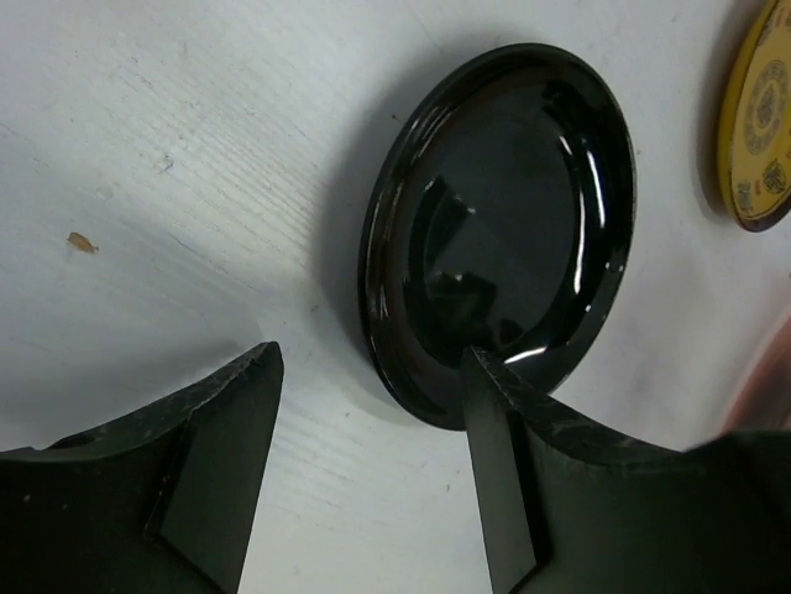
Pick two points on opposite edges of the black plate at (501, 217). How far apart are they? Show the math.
Real size ≈ 14.7 cm
Opposite edges: (444, 428), (548, 47)
Apparent size = sqrt((548 - 444)^2 + (428 - 47)^2) = 395 px
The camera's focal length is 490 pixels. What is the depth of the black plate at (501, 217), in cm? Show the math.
Depth = focal length * real size / apparent size = 490 * 14.7 / 395 = 18.2 cm
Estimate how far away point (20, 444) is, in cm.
12.9
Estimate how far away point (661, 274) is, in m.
0.30
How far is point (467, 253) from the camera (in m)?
0.19
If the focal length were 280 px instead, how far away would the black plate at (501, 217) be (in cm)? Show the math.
Depth = focal length * real size / apparent size = 280 * 14.7 / 395 = 10.4 cm
